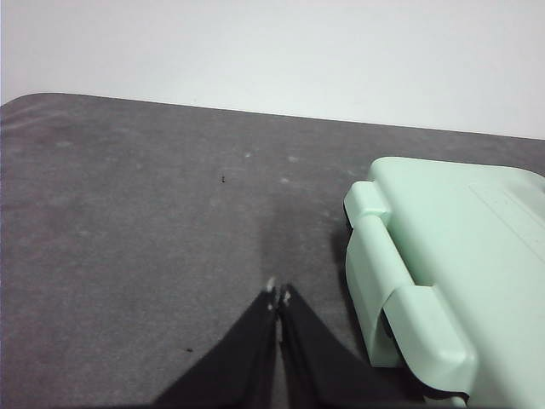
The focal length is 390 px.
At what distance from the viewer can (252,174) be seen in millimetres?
485

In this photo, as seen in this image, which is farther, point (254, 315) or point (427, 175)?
point (427, 175)

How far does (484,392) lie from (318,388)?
0.134 m

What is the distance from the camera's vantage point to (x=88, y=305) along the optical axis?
0.280m

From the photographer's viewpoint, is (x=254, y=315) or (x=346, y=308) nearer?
(x=254, y=315)

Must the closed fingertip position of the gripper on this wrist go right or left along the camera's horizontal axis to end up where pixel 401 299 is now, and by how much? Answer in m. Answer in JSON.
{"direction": "right", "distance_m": 0.064}

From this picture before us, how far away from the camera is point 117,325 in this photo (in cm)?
26.8

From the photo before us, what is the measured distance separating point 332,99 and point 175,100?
0.918 feet

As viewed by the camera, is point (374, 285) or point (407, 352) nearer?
point (407, 352)

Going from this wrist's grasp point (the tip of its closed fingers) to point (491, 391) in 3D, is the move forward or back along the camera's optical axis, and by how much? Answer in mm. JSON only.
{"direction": "forward", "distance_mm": 38}

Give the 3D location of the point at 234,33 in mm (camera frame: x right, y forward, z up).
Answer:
(-72, 634, 280)

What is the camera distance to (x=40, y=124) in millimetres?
546

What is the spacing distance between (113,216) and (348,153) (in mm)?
345

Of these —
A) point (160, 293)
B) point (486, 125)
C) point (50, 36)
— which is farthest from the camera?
point (486, 125)

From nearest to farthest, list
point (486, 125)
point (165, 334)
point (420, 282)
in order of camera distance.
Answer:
point (420, 282) < point (165, 334) < point (486, 125)

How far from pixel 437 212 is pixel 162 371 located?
0.687 ft

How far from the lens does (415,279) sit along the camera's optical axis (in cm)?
23.1

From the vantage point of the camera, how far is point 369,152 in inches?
23.45

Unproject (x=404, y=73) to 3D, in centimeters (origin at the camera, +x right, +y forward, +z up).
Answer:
(22.1, 68.6, 23.2)

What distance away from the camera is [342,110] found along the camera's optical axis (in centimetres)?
71.5

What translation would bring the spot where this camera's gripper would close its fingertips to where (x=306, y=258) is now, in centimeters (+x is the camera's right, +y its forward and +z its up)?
(2.5, 23.0, -2.0)

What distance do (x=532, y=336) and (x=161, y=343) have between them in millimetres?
214

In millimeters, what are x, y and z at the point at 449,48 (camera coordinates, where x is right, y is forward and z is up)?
(292, 667, 268)

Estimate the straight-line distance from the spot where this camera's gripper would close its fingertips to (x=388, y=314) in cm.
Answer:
11.2

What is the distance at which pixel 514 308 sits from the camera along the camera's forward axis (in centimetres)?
19.1

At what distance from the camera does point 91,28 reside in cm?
61.7

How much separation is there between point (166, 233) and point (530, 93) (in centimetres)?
70.5
